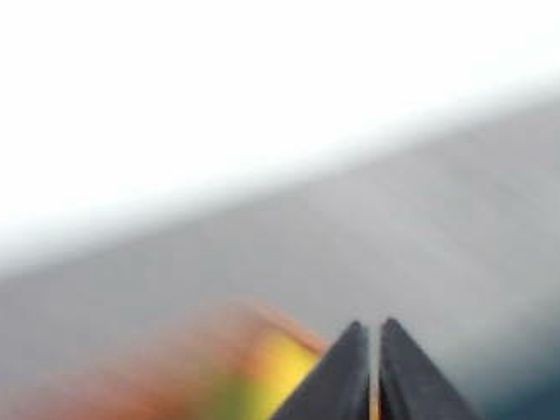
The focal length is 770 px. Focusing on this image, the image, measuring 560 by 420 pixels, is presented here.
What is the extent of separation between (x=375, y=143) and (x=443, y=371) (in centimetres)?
32.3

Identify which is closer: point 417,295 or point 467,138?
point 417,295

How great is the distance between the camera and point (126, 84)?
70.5cm

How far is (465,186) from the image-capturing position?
2.655ft

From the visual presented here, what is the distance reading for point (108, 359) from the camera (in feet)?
2.13

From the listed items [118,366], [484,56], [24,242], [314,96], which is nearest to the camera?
[118,366]

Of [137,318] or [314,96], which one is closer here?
[137,318]

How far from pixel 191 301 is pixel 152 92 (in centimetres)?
19.3

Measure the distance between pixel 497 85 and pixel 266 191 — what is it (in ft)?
1.00

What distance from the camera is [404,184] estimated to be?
0.82m

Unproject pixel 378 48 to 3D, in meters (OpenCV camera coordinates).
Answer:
(0.103, -0.170, 0.798)

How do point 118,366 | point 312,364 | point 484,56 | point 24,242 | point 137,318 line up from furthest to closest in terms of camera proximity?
point 484,56 > point 24,242 > point 137,318 > point 118,366 > point 312,364

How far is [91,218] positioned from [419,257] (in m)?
0.31

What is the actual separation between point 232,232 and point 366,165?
178mm

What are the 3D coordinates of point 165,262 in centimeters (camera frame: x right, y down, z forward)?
(-10.6, 4.9, 75.2)

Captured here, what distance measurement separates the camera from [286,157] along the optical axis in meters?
0.81

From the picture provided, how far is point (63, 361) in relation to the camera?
0.65 metres

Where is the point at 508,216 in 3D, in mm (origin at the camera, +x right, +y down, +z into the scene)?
(228, 8, 757)

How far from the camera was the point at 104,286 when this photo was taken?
731 mm

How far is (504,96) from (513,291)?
323mm

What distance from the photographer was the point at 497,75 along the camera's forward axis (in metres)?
0.89

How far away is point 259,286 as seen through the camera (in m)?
0.71

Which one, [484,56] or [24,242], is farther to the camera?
[484,56]
